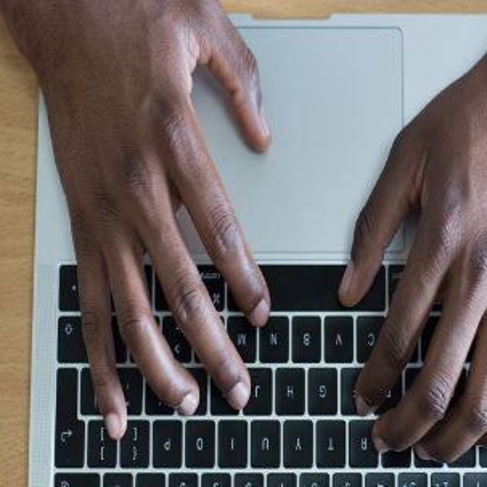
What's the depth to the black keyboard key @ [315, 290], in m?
0.835 m
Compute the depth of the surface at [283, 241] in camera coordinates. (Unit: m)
0.840 m
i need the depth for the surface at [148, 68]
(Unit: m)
0.822 m
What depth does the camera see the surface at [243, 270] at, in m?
0.814 m
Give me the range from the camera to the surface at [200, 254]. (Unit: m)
0.844 m
